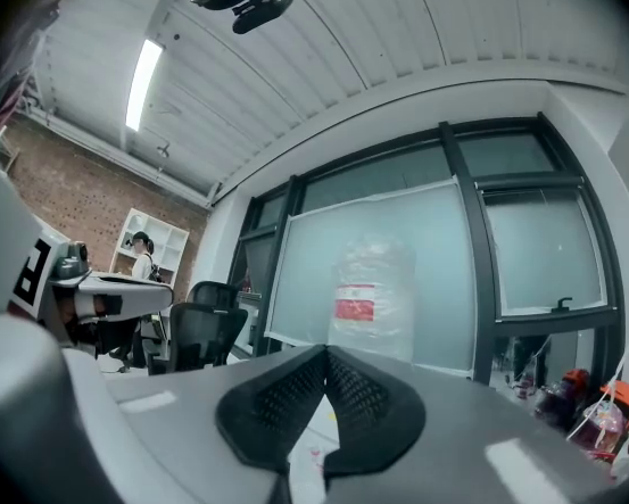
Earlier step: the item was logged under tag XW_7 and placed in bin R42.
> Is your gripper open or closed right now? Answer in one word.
Closed
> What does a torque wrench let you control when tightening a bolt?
How much turning force is applied
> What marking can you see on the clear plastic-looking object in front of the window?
A red and white label
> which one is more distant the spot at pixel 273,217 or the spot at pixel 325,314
spot at pixel 273,217
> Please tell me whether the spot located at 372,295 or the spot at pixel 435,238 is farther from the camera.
spot at pixel 435,238
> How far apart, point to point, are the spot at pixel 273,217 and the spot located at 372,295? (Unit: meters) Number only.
2.03
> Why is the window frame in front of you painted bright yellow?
The window frame isn't yellow; it is dark grey or black.
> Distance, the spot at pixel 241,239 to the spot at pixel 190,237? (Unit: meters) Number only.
1.21
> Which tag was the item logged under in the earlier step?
The item was logged under tag XW_7.
